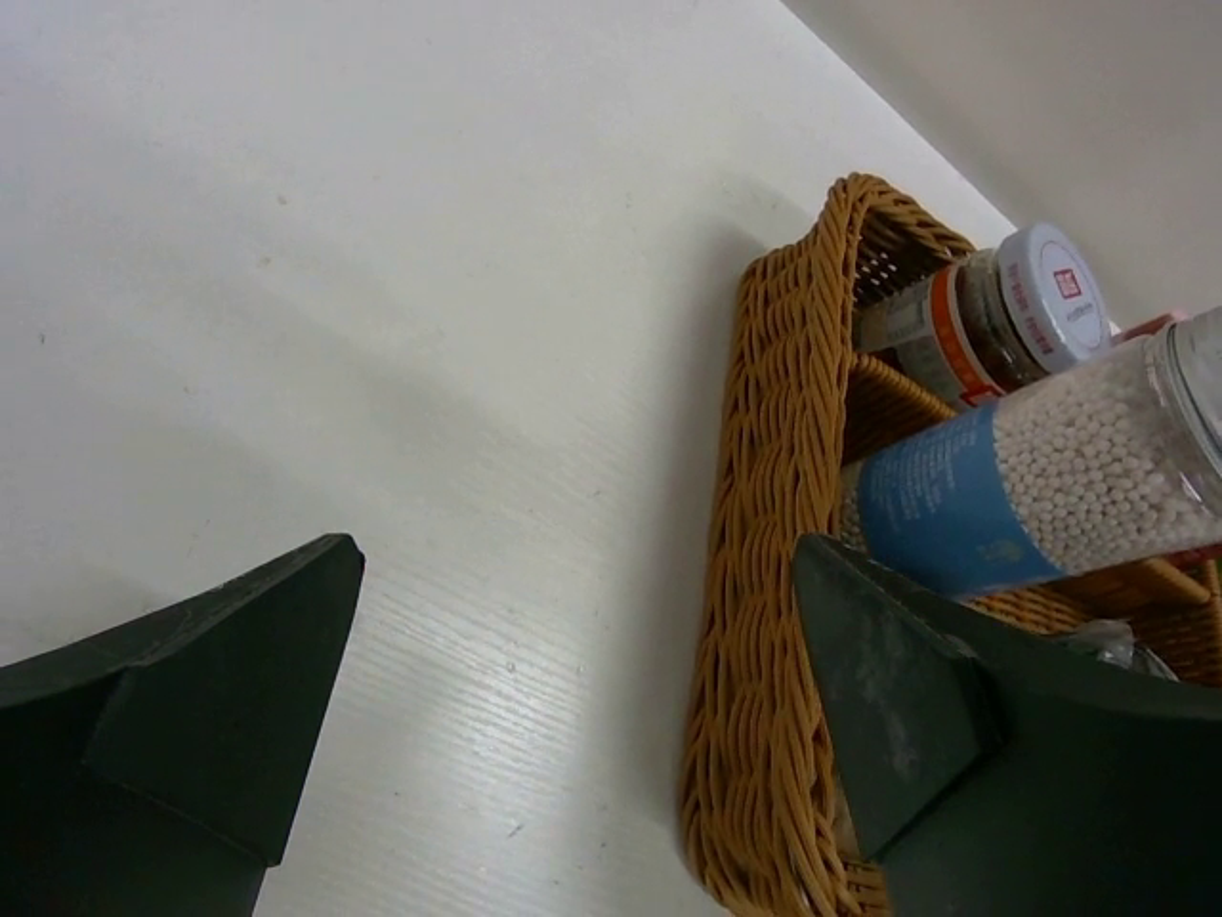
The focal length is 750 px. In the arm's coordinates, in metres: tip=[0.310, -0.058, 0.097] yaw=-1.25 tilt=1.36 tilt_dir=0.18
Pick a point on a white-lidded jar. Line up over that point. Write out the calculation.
White-lidded jar: pixel (1007, 316)
Where the gripper would land: (422, 631)
Error right in the image: about 0.173 m
Error up in the image: about 0.116 m
Image right, in the arm's axes = (cos(yaw), sin(yaw)) = (cos(-1.25), sin(-1.25)) = (0.315, -0.949)
Image up, in the arm's axes = (-sin(yaw), cos(yaw)) = (0.949, 0.315)
Move = error right * image right + error up * image up = 0.173 * (0.315, -0.949) + 0.116 * (0.949, 0.315) = (0.165, -0.128) m
New position = tip + move = (0.310, -0.058) + (0.165, -0.128) = (0.475, -0.186) m
Distance to move = sqrt(0.165^2 + (-0.128)^2) = 0.209 m
Already lined up (within 0.02 m)? 0.209 >= 0.02, so no
